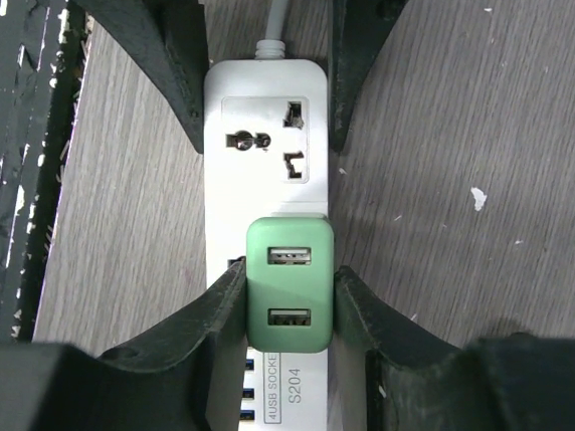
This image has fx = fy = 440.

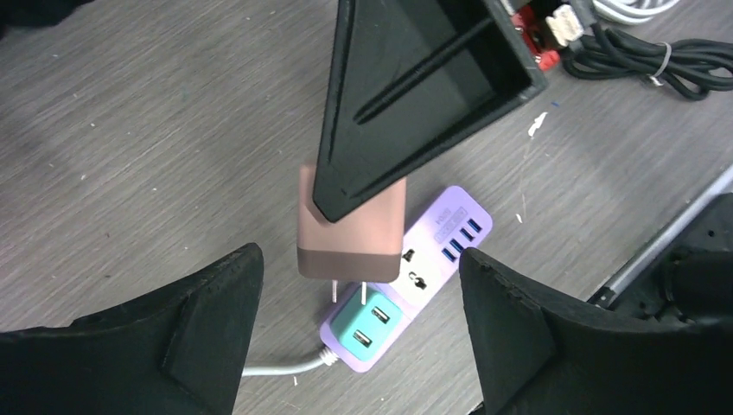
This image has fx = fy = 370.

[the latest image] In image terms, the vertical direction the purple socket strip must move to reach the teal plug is down.
